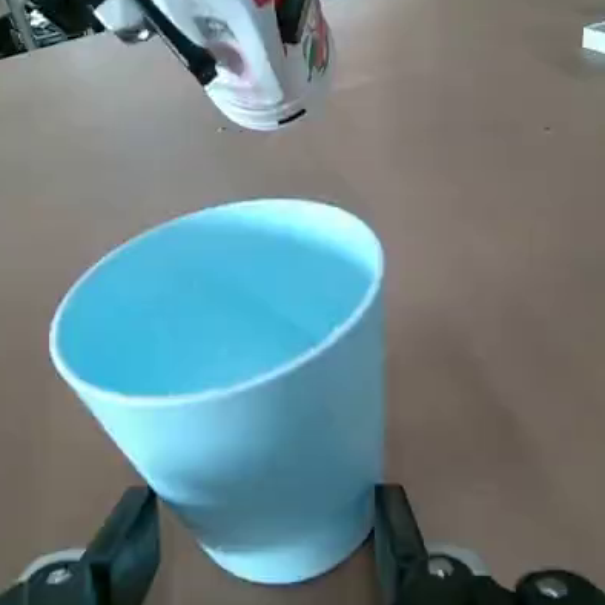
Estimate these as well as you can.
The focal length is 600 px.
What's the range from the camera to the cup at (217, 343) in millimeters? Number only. 174
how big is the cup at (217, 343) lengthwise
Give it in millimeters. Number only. 94
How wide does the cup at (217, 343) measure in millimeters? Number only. 65
